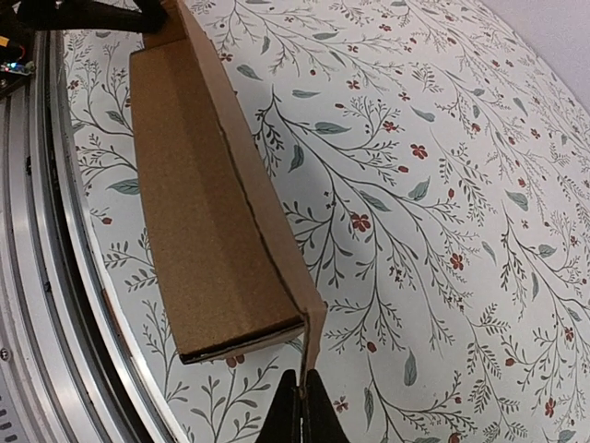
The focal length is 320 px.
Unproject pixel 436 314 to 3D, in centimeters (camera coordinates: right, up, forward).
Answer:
(10.6, -7.1, 21.4)

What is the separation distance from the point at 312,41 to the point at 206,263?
11.66 inches

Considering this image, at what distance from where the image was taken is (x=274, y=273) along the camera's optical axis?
11.7cm

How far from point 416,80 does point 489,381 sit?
1.000 feet

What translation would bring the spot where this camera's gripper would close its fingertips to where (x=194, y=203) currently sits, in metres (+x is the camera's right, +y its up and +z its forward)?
(-0.043, 0.059, 0.032)

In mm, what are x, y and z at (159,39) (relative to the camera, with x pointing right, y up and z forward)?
(-84, 110, 159)

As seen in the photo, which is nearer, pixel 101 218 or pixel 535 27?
pixel 101 218

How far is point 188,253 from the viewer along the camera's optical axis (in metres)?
0.117

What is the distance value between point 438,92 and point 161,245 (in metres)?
0.319

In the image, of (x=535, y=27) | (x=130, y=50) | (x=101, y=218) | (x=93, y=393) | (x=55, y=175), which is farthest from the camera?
(x=535, y=27)

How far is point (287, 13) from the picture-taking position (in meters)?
0.331

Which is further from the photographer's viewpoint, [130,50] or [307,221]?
[130,50]

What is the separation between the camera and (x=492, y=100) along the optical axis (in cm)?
31.8

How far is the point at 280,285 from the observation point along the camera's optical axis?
0.379ft

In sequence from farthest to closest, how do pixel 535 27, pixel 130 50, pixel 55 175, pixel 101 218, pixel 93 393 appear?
pixel 535 27 → pixel 130 50 → pixel 55 175 → pixel 101 218 → pixel 93 393

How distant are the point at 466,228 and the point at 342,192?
0.374 ft

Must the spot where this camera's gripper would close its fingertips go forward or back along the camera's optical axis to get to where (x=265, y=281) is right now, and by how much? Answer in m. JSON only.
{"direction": "forward", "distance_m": 0.022}

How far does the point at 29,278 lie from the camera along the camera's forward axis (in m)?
0.186

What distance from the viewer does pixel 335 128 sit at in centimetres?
26.6

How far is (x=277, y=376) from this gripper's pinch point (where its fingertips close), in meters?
0.108

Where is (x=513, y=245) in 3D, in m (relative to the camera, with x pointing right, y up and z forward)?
(0.203, -0.024, 0.245)

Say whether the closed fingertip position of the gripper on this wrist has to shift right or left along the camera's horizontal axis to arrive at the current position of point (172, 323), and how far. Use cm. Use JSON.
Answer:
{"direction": "left", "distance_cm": 4.7}

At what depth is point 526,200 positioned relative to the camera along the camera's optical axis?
0.266 m

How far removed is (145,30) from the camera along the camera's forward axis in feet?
0.482

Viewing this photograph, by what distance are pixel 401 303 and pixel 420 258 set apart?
0.039m

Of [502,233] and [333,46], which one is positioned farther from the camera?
[333,46]

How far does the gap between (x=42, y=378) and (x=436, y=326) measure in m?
0.301
